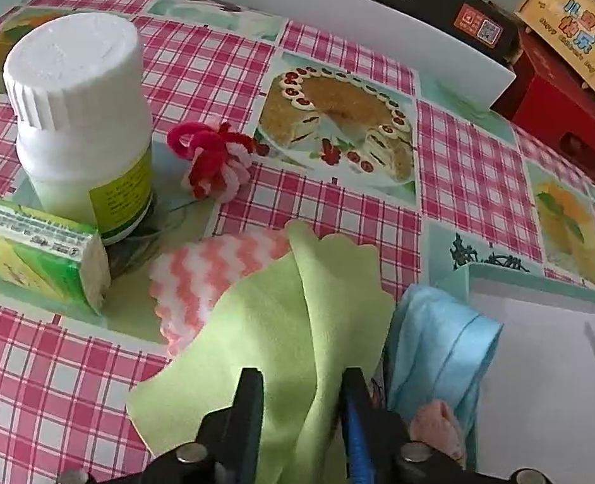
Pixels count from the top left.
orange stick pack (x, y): no orange stick pack in this image
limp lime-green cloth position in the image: (292,345)
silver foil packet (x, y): not in frame
